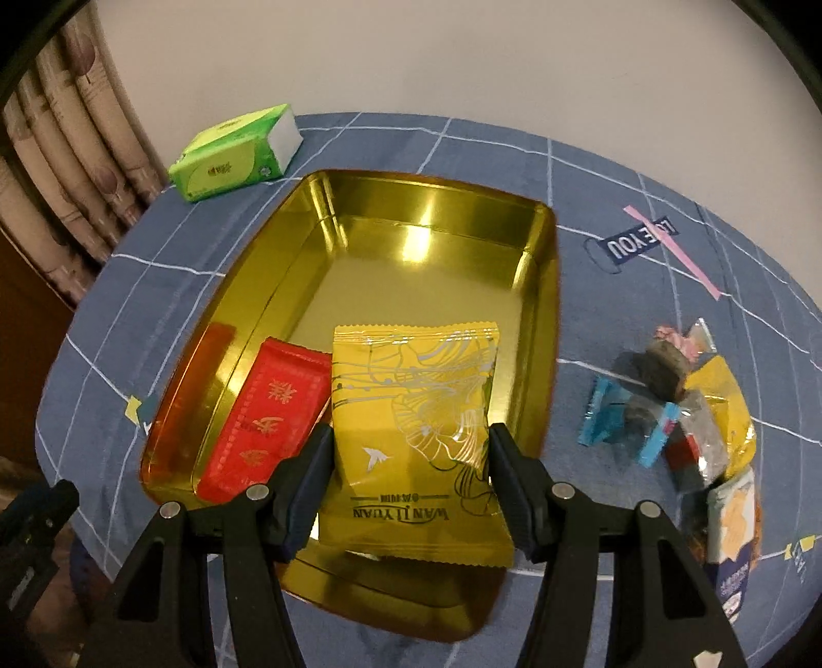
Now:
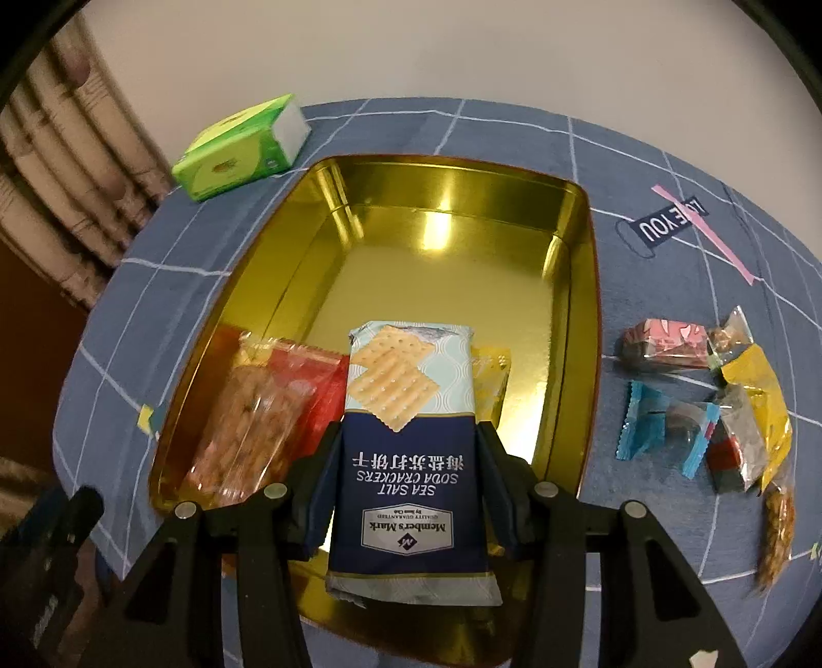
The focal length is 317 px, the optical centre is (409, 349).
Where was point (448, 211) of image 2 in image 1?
[428, 226]
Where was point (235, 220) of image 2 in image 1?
[226, 223]
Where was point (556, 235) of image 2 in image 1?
[526, 251]
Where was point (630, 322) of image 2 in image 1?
[590, 331]
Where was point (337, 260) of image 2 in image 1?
[322, 266]
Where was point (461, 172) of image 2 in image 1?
[442, 190]
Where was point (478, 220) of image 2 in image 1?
[455, 235]
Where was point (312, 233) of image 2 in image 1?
[300, 241]
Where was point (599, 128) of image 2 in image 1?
[578, 150]
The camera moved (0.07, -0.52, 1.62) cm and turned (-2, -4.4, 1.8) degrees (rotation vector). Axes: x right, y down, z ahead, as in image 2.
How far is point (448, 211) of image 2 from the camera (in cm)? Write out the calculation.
In image 1: (428, 226)
Lens distortion: too large to triangulate
Depth ≈ 20.3 cm
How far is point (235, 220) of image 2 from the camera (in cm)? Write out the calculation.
In image 1: (226, 223)
Lens distortion: too large to triangulate
Depth ≈ 24.4 cm
